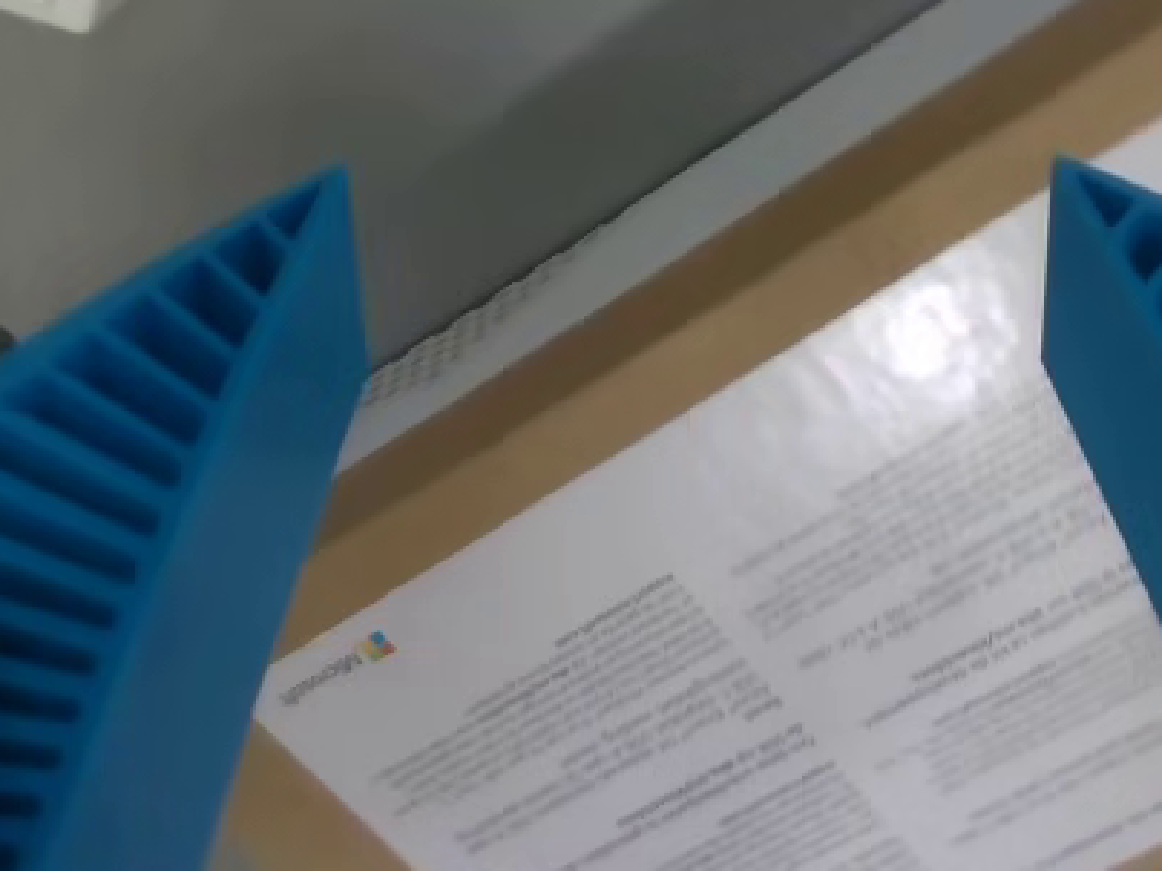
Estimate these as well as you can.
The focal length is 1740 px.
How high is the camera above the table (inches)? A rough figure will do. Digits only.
12
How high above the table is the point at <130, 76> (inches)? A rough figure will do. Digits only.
0
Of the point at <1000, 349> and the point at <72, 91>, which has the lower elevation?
point at <72, 91>
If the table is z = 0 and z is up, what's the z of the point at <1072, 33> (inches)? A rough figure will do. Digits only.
2
